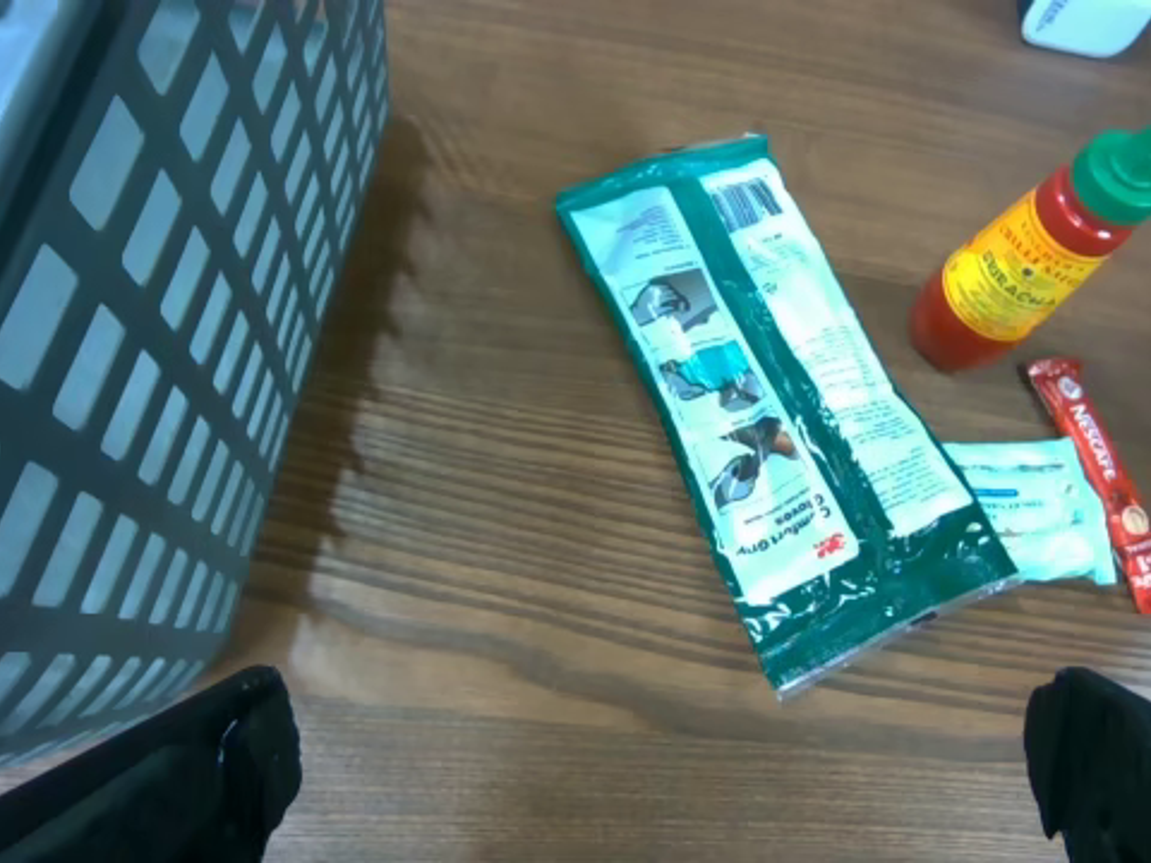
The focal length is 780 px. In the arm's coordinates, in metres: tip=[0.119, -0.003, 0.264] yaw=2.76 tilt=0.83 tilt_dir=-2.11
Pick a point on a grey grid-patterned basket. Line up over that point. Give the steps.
Grey grid-patterned basket: at (109, 379)
Where the gripper would land: (563, 720)
Error right in the picture ~ -0.125 m
Error up in the picture ~ 0.076 m
Picture right, in the arm's axes = (cos(yaw), sin(yaw)) = (cos(2.76), sin(2.76)) = (-0.928, 0.372)
Picture up, in the arm's axes = (-sin(yaw), cos(yaw)) = (-0.372, -0.928)
Move = error right * picture right + error up * picture up = -0.125 * (-0.928, 0.372) + 0.076 * (-0.372, -0.928) = (0.088, -0.117) m
Target = tip + move = (0.119, -0.003) + (0.088, -0.117) = (0.207, -0.120) m
Length of the move = sqrt(0.088**2 + (-0.117)**2) = 0.146 m
Lined up before moving (within 0.02 m)? 0.146 >= 0.02, so no
